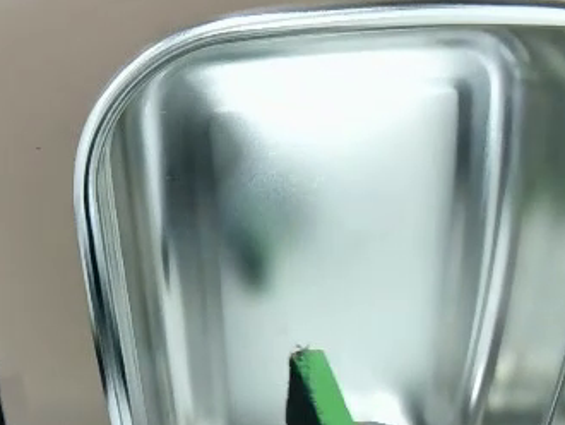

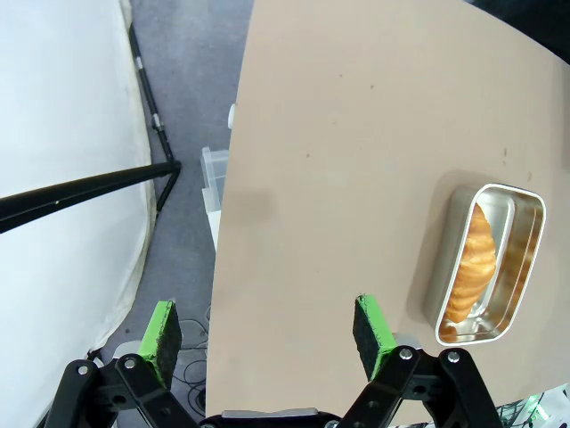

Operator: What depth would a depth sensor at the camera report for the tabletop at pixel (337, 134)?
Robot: 11.9 inches
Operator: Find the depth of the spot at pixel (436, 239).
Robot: 13.4 inches
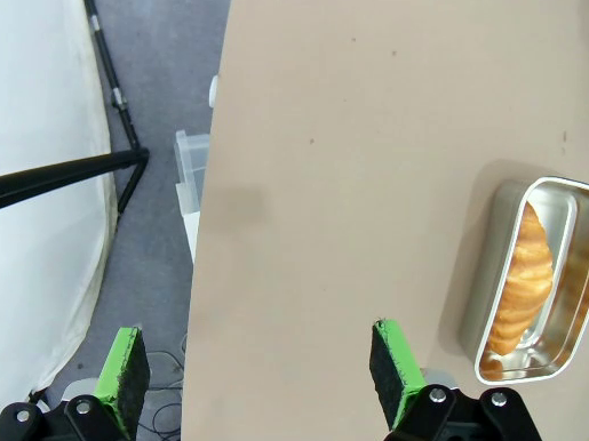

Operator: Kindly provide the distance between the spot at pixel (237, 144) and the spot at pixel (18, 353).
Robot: 38.1 inches
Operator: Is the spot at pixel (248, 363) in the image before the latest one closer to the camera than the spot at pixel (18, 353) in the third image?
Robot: yep
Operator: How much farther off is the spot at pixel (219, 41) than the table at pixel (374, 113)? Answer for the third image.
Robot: 31.2 inches
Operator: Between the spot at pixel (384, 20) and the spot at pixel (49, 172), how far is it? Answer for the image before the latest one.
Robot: 28.5 inches
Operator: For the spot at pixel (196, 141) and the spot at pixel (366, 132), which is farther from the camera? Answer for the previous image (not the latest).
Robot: the spot at pixel (196, 141)
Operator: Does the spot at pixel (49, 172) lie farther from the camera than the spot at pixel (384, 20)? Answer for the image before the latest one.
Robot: yep
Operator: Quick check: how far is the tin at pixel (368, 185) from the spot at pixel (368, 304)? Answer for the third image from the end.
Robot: 1.5 inches
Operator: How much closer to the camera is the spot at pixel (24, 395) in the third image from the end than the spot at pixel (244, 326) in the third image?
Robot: 6.2 inches
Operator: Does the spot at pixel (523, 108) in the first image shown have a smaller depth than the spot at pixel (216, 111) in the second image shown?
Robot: yep
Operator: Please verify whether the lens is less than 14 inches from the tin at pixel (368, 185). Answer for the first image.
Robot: yep
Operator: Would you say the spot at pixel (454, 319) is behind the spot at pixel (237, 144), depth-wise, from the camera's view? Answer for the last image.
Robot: yep
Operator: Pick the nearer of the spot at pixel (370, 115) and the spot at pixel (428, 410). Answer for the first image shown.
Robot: the spot at pixel (370, 115)
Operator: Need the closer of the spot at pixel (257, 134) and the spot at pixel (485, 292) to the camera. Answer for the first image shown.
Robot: the spot at pixel (257, 134)
